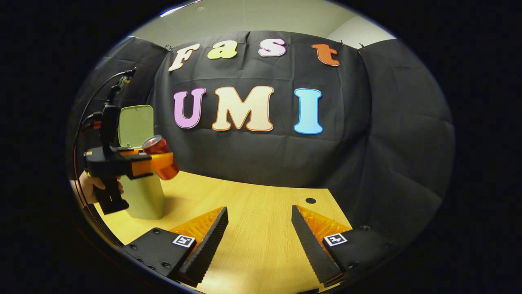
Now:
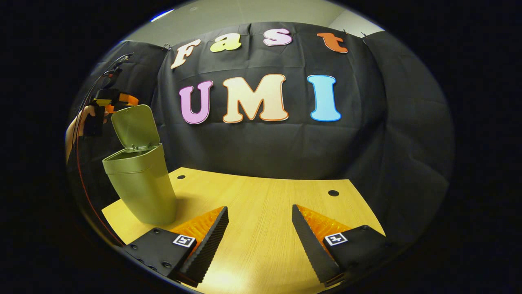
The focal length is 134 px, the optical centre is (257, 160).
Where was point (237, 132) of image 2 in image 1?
[224, 140]
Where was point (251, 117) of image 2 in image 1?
[238, 126]
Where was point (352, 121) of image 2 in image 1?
[333, 135]
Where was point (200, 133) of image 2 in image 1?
[189, 138]
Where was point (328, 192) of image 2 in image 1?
[306, 199]
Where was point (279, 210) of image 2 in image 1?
[260, 214]
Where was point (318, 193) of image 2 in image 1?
[296, 200]
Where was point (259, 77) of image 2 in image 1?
[250, 88]
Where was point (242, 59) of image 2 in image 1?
[235, 69]
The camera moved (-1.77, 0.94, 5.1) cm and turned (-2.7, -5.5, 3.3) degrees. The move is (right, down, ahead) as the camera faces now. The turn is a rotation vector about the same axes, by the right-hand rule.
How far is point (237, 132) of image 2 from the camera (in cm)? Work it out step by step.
Same point in image 1: (224, 140)
Lens distortion: small
Corrected for the turn = (224, 140) rotated by (2.7, 5.5, -3.3) degrees = (236, 135)
Shift in y = 135 - 132 = 3 px, too small to triangulate
Depth by eye ≈ 69.4 cm
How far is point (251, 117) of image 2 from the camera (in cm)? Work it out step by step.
Same point in image 1: (238, 126)
Lens distortion: too large to triangulate
Depth by eye ≈ 65.5 cm
